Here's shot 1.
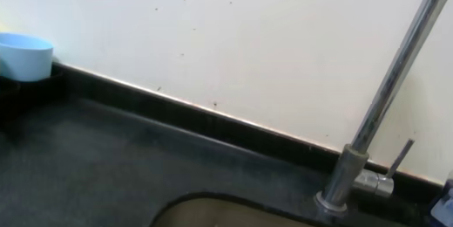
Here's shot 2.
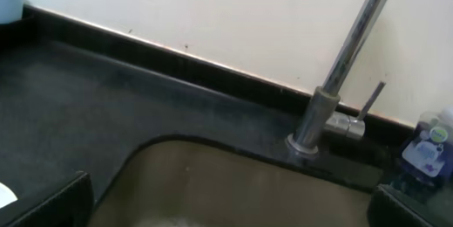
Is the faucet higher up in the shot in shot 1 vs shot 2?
no

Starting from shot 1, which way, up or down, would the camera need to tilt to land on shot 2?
down

